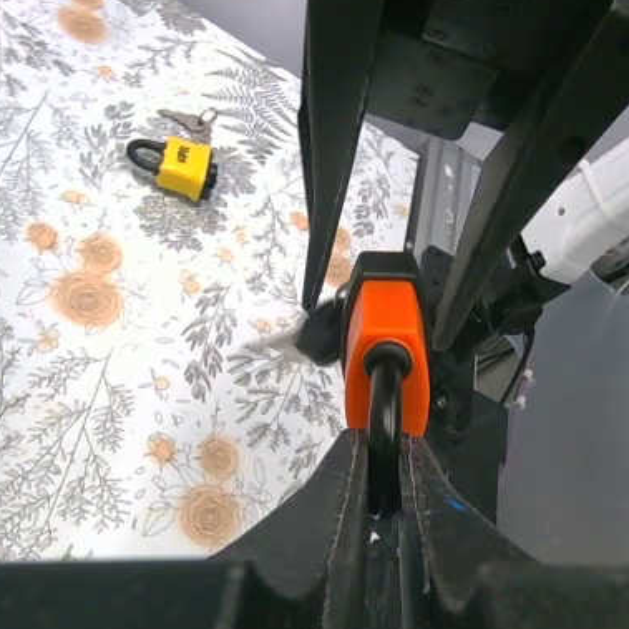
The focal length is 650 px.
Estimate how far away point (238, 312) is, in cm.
51.2
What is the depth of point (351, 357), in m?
0.15
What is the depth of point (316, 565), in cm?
7.5
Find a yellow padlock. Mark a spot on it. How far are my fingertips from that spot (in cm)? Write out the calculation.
Where the fingertips would meet: at (384, 446), depth ≈ 14.9 cm
Yellow padlock: at (188, 171), depth ≈ 51.2 cm
Ahead = object depth − fingertip depth = 51.2 − 14.9 = 36.3 cm
Right of the fingertips ≈ -15.8 cm
Down from the fingertips ≈ -17.3 cm
Distance = √(ahead² + right² + down²) = √(36.3² + (-15.8)² + (-17.3)²) = 43.2 cm
